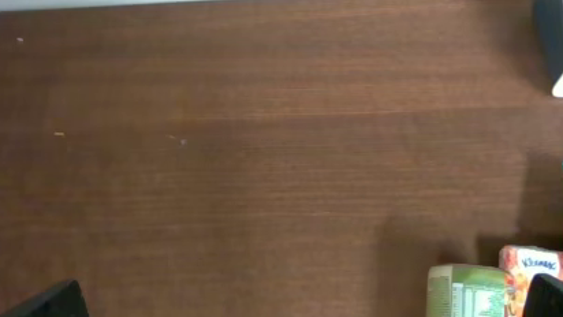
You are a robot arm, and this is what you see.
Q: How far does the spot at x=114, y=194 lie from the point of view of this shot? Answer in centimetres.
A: 43 cm
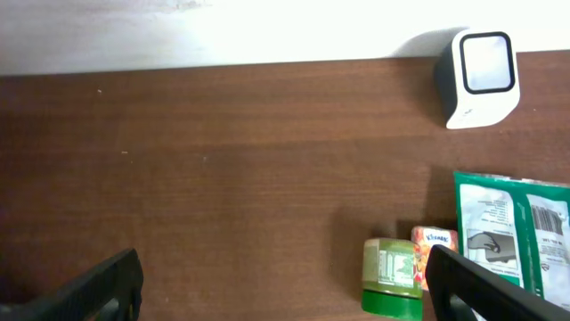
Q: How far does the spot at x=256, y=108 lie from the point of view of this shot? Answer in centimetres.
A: 47 cm
